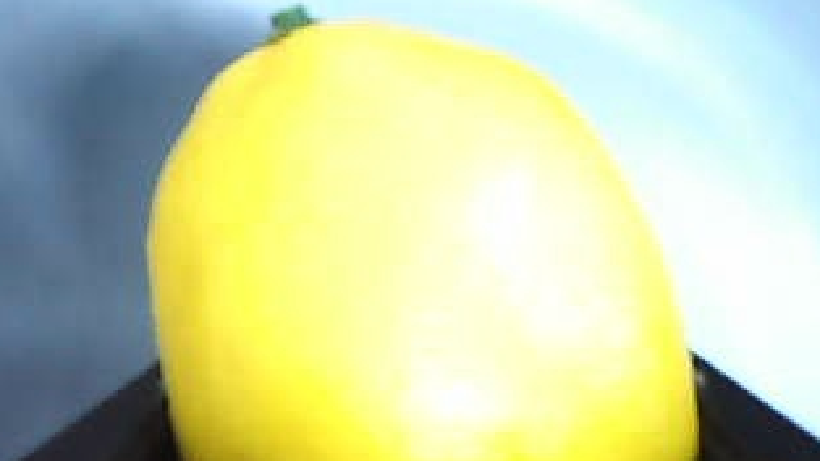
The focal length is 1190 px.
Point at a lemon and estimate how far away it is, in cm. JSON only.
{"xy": [425, 362], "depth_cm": 9.4}
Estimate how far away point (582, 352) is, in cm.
9.8
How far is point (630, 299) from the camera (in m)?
0.103
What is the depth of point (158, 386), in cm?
11.8
